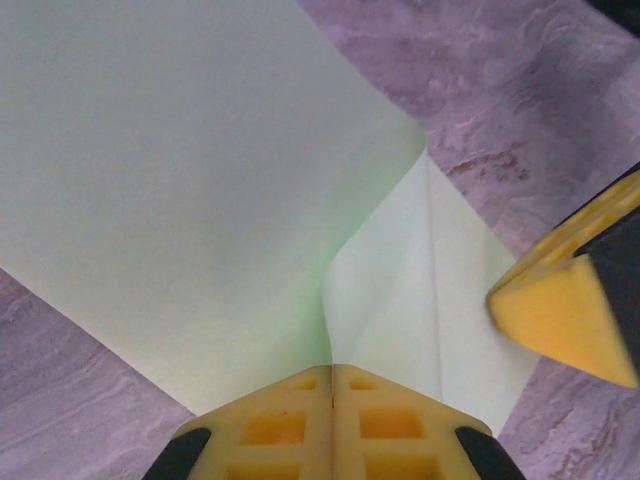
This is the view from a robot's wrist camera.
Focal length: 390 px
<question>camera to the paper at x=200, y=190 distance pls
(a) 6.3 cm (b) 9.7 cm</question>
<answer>b</answer>
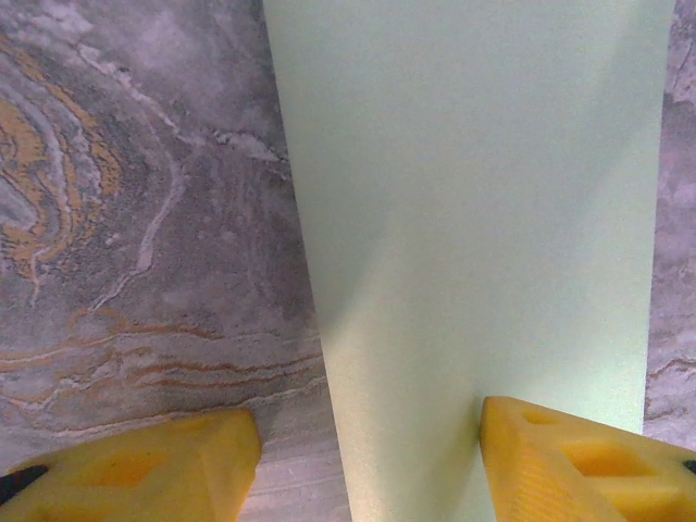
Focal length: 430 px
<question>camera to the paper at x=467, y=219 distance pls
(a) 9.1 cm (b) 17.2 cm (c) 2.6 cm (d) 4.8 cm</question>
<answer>a</answer>
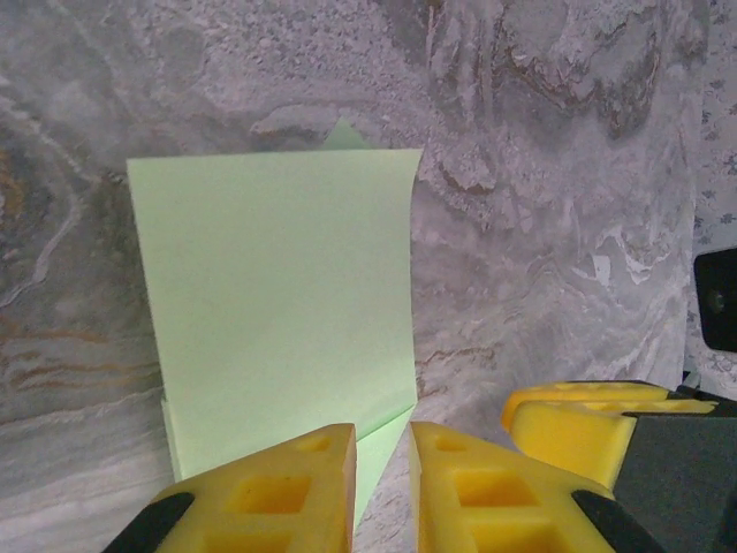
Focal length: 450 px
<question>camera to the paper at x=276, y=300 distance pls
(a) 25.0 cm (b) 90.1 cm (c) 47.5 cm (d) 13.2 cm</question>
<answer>d</answer>
